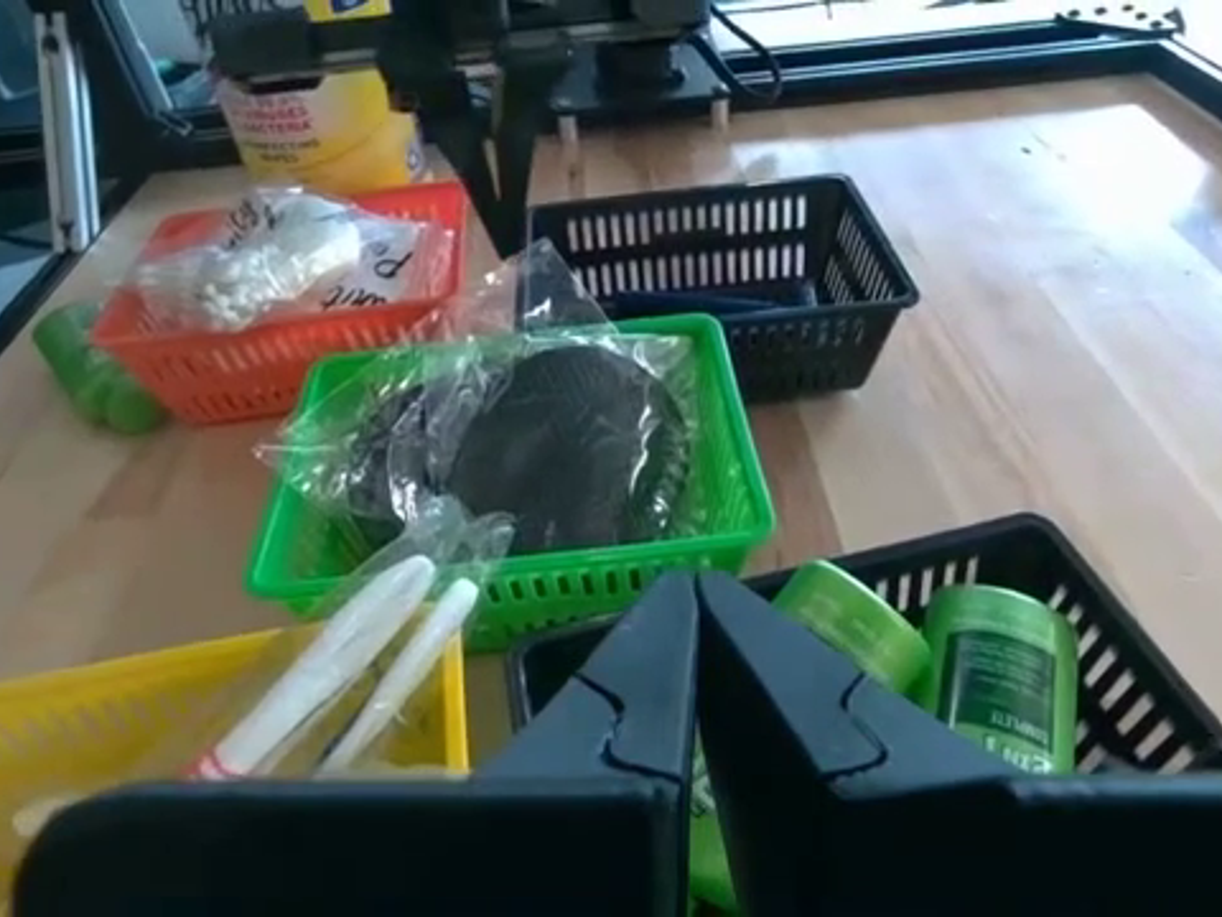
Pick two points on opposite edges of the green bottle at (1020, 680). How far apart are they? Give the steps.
Real span ~ 3.5 cm
Edge pixels: (933, 677), (1076, 682)
Span in pixels = sqrt((1076 - 933)**2 + (682 - 677)**2) = 143 px
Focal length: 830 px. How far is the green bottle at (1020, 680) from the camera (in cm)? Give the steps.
Distance = focal length * real span / span in pixels = 830 * 3.5 / 143 = 20.3 cm
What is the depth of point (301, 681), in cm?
18.6
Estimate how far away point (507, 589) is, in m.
0.238
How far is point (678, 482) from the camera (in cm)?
27.3
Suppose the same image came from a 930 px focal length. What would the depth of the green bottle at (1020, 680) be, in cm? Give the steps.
Distance = focal length * real span / span in pixels = 930 * 3.5 / 143 = 22.8 cm
